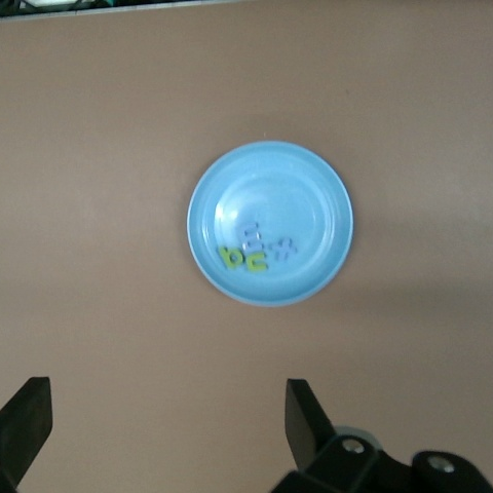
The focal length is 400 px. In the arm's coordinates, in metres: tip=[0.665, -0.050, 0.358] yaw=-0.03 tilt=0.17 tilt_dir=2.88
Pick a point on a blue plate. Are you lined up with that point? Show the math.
Blue plate: pixel (270, 223)
Spot straight below the gripper: (231, 285)
Gap right in the image ~ 0.051 m
Gap up in the image ~ 0.079 m
Image right, in the arm's axes = (cos(yaw), sin(yaw)) = (cos(-0.03), sin(-0.03)) = (1.000, -0.030)
Image up, in the arm's axes = (-sin(yaw), cos(yaw)) = (0.030, 1.000)
Move = gap right * image right + gap up * image up = 0.051 * (1.000, -0.030) + 0.079 * (0.030, 1.000) = (0.053, 0.077) m
Goal = tip + move = (0.665, -0.050) + (0.053, 0.077) = (0.718, 0.027) m
Length of the move = sqrt(0.053**2 + 0.077**2) = 0.093 m
Lined up (within 0.02 m)? 0.093 >= 0.02, so no
